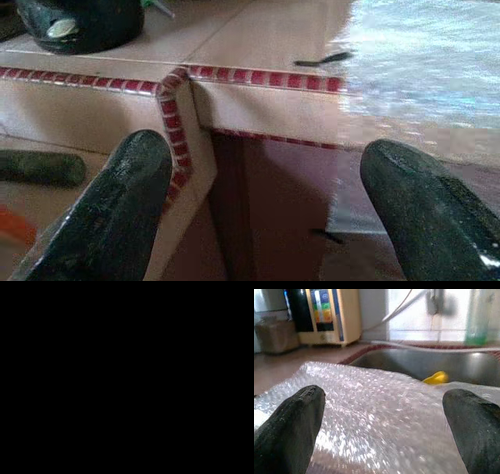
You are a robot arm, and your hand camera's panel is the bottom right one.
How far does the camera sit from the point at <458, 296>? 61.5 cm
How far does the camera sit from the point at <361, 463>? 20.2 cm
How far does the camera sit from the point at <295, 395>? 8.2 cm
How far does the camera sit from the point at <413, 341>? 70.3 cm
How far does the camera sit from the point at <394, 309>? 69.8 cm
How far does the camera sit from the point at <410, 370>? 67.8 cm
